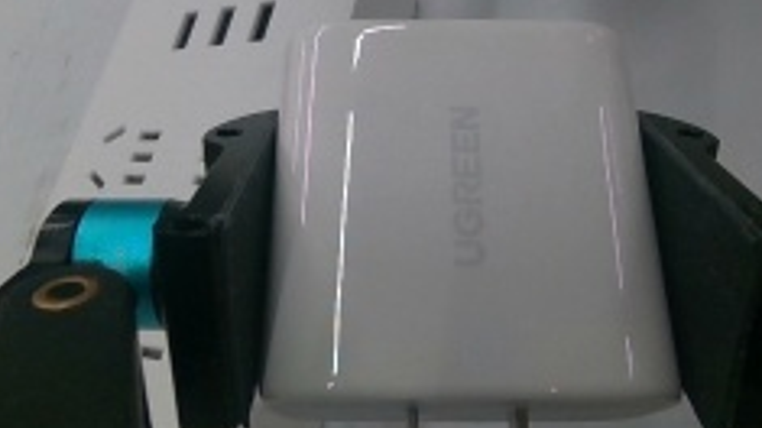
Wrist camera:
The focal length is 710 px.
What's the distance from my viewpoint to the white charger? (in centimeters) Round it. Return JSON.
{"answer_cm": 7}

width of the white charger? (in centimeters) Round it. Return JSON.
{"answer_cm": 4}

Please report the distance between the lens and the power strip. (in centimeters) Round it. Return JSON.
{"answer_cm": 20}

